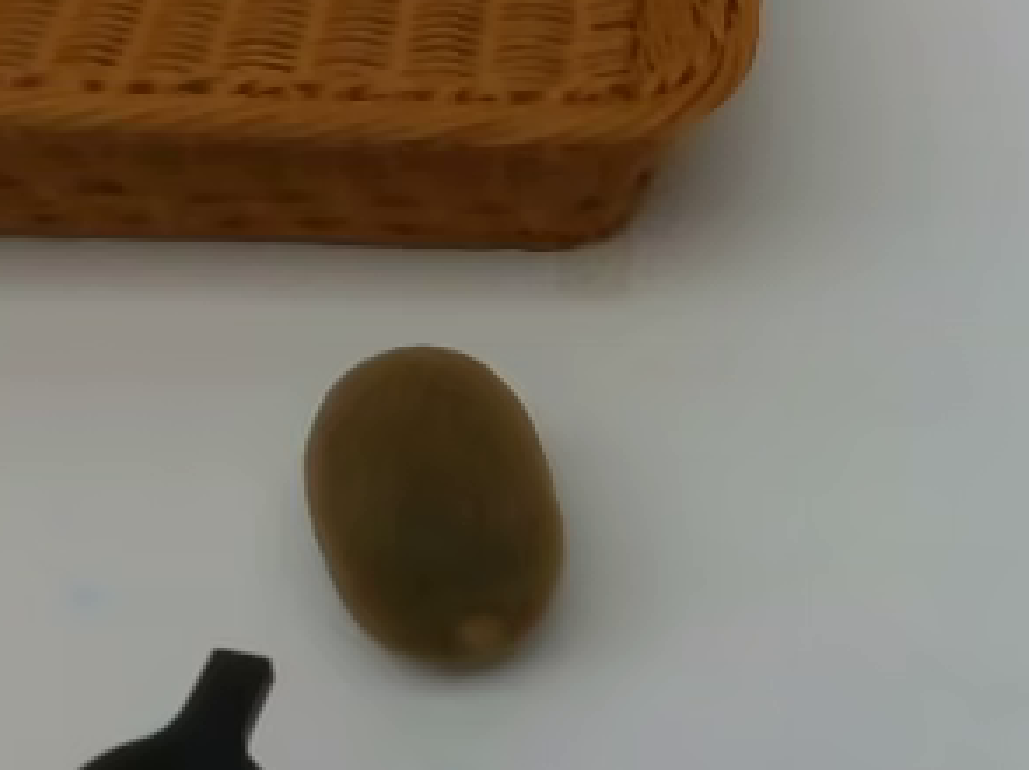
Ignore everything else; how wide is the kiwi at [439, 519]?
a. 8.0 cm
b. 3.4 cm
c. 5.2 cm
c

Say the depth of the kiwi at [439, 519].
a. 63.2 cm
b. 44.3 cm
b

